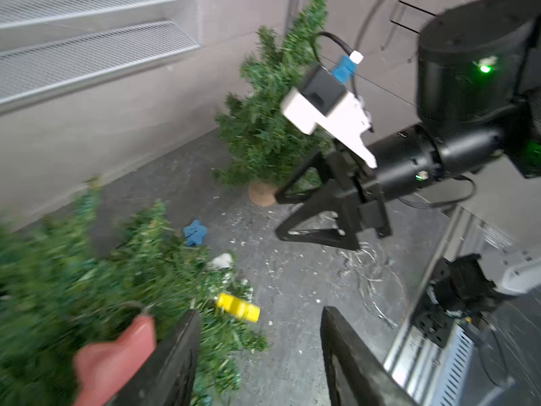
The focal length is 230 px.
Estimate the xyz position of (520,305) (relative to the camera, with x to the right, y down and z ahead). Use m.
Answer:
(0.582, 0.223, 0.569)

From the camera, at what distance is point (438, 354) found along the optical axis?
0.483 metres

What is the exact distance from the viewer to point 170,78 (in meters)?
0.564

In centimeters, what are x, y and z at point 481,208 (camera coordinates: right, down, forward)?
(60.9, 1.3, 68.8)

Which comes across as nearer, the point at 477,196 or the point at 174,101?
the point at 174,101

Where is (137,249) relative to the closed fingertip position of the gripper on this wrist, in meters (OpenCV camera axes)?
(-0.114, -0.009, 0.100)

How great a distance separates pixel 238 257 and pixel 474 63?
1.539 ft

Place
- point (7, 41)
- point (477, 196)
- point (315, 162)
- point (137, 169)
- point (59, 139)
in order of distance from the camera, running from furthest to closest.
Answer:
point (477, 196), point (137, 169), point (59, 139), point (7, 41), point (315, 162)

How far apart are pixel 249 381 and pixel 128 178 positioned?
517mm

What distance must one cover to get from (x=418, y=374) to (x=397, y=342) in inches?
2.11

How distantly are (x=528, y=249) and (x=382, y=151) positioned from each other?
1.201ft

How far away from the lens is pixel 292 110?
17.8 centimetres

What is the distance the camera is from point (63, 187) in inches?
20.82

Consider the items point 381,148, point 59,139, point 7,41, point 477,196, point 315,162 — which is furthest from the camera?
point 477,196

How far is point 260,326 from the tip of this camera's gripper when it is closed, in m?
0.399

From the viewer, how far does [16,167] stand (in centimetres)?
43.5

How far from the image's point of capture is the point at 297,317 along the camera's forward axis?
0.473 meters

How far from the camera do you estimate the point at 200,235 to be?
528mm

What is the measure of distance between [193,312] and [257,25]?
794 millimetres

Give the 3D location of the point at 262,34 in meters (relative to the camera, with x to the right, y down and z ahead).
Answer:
(-0.014, -0.272, 0.380)

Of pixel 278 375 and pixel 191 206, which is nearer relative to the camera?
pixel 278 375

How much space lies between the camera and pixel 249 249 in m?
0.533

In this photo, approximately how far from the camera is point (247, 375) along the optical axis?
40.9 cm

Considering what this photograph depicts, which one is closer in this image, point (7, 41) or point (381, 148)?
point (381, 148)

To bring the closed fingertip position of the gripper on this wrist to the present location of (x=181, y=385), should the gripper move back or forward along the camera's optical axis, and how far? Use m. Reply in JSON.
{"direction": "back", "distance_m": 0.024}

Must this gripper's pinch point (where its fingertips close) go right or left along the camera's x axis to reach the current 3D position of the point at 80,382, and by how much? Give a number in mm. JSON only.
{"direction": "left", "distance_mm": 103}

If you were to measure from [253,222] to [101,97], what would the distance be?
43.1 centimetres
